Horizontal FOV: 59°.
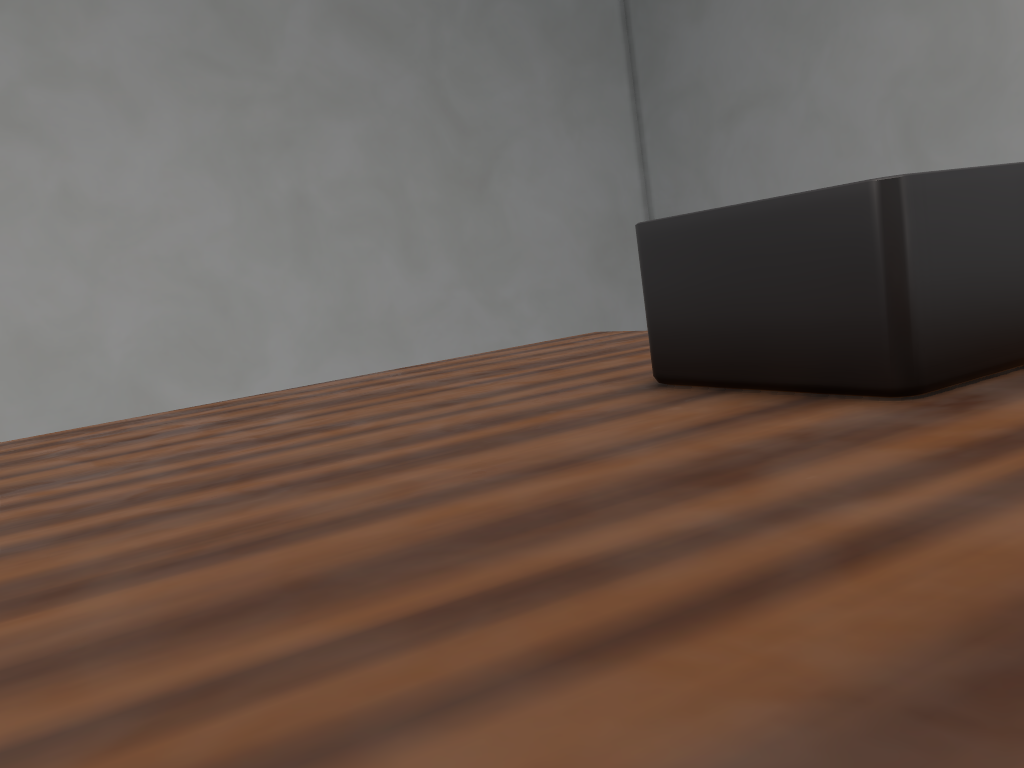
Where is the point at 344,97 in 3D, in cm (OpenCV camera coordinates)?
(-68.8, -117.8, 375.4)

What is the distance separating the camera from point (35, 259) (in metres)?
3.21

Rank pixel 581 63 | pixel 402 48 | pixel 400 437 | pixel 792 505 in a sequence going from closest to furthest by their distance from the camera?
pixel 792 505, pixel 400 437, pixel 402 48, pixel 581 63

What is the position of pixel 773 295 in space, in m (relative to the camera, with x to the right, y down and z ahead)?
(0.106, -0.036, 0.372)

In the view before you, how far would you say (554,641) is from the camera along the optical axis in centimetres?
16.1

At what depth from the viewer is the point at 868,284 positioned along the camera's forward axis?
331 millimetres

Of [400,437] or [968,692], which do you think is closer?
[968,692]

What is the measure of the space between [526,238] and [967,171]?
12.872ft

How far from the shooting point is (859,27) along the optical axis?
3353mm

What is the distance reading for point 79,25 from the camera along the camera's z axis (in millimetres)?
3256

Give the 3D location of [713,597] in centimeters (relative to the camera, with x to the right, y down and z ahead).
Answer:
(3.8, 4.0, 17.1)

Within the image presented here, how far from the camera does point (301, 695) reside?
153 mm

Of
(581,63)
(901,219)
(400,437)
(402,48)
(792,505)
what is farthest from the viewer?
(581,63)

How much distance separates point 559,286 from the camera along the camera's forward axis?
169.83 inches

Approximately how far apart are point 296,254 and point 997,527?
366.5 cm

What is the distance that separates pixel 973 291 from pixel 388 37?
12.600ft

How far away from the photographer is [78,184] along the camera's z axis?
327.3 centimetres

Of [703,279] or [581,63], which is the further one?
[581,63]

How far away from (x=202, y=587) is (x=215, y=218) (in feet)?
11.58

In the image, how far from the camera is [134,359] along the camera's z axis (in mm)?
3388

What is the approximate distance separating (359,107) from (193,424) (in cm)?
346.5

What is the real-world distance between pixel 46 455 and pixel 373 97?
354.8 centimetres

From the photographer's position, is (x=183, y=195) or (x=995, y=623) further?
(x=183, y=195)
